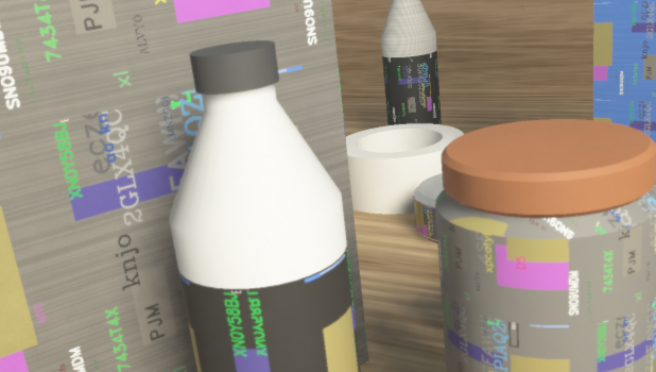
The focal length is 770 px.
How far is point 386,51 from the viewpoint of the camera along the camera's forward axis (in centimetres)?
76.6

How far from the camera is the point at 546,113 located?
0.904 m

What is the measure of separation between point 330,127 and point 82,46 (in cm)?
12.8

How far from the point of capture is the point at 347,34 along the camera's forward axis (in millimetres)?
1176

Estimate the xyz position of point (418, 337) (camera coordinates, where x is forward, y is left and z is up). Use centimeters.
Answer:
(44.6, -5.2, -8.8)

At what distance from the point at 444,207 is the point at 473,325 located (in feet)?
0.139

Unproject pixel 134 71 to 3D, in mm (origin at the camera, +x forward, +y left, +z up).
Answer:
(318, 80, 47)

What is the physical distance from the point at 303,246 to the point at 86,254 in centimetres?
10.9

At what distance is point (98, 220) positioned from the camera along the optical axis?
32.1 cm

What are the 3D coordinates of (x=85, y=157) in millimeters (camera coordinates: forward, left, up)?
(313, 99, 12)

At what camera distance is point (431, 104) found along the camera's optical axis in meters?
0.775

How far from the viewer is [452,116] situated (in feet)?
3.087

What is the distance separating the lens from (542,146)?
27.1cm

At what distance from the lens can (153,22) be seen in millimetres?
318

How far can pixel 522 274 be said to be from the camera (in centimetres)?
25.1
